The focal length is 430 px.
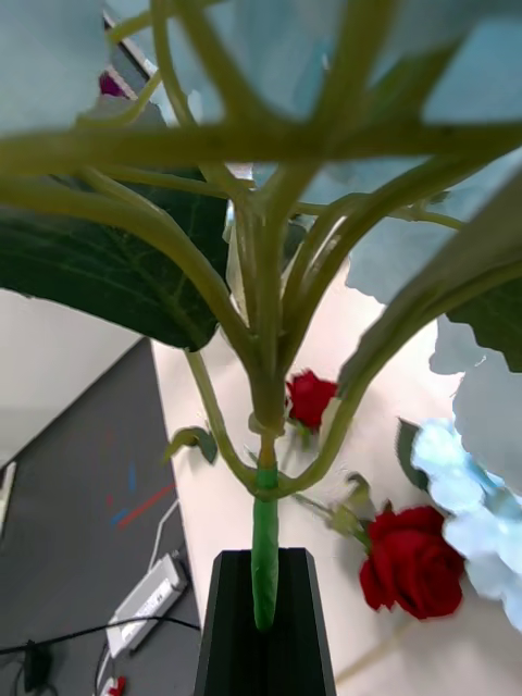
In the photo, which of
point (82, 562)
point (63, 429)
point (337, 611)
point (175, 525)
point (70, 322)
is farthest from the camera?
point (63, 429)

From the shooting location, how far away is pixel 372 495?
1.469 ft

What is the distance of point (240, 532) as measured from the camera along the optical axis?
528 millimetres

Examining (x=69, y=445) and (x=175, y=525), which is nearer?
(x=175, y=525)

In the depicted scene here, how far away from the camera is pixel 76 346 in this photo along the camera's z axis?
2630mm

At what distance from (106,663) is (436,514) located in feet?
5.334

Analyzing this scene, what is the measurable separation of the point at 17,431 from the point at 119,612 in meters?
1.800

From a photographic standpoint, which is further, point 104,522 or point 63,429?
point 63,429

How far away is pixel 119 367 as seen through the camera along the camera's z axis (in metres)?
2.762

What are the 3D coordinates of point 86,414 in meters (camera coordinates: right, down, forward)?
(-1.066, 0.412, 2.687)

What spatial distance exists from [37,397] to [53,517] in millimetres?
834

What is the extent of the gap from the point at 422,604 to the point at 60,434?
284.0 centimetres

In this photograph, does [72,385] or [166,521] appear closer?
[166,521]

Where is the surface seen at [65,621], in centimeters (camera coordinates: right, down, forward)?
(-78.7, 112.9, 175.3)

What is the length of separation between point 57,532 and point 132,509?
0.578m

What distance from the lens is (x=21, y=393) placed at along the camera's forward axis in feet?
8.826

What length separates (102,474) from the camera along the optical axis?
2.199 m

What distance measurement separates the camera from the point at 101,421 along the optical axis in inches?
98.93

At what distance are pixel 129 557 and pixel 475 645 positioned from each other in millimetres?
1678

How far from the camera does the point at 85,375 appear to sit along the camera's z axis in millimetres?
2777

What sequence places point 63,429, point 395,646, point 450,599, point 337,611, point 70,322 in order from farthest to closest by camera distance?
point 63,429 > point 70,322 > point 337,611 > point 395,646 > point 450,599

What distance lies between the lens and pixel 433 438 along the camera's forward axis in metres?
0.355

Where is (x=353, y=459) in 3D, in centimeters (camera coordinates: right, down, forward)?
(11.2, 12.5, 48.7)
